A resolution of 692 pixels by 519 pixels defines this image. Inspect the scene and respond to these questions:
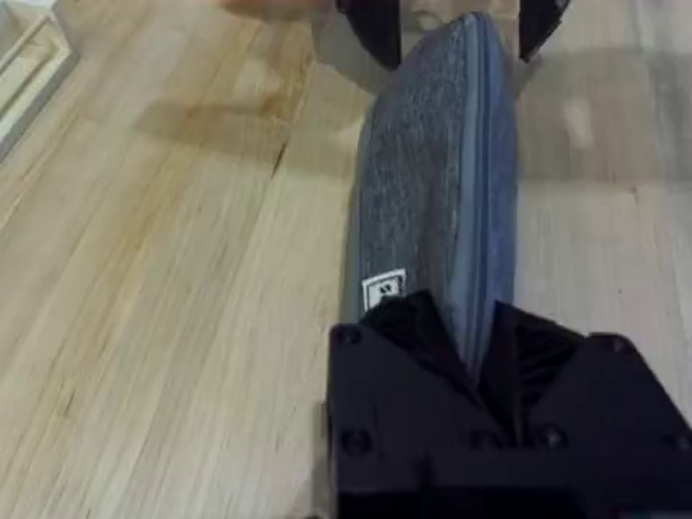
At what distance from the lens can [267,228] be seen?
0.955 ft

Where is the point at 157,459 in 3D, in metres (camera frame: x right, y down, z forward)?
(-0.082, 0.087, 0.225)

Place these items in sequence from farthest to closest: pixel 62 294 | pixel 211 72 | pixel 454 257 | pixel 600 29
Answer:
pixel 600 29 > pixel 211 72 > pixel 62 294 > pixel 454 257

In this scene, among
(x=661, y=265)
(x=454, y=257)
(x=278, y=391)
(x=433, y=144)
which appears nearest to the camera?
(x=454, y=257)

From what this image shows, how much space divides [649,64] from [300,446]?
1.149ft

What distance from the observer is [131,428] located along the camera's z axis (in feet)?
0.758

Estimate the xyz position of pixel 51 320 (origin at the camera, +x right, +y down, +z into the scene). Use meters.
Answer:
(-0.148, 0.031, 0.256)

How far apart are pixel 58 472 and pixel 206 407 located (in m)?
0.067

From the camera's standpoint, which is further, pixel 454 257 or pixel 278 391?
pixel 278 391

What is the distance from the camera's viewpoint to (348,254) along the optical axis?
281mm

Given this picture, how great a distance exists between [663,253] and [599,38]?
0.185 meters

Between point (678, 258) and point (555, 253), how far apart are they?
0.214 feet

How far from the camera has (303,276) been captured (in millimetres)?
276

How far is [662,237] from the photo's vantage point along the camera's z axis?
0.300 meters

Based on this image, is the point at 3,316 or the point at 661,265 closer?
the point at 3,316

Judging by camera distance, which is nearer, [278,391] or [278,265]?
[278,391]

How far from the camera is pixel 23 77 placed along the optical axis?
1.095 ft

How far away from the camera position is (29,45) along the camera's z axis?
0.339 m

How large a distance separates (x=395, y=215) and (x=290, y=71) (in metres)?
0.188

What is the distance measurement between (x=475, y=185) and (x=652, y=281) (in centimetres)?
14.8

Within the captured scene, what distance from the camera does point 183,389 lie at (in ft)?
0.792

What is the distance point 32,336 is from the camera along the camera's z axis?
0.824 feet

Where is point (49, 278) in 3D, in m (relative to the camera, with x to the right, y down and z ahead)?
(-0.156, 0.010, 0.269)
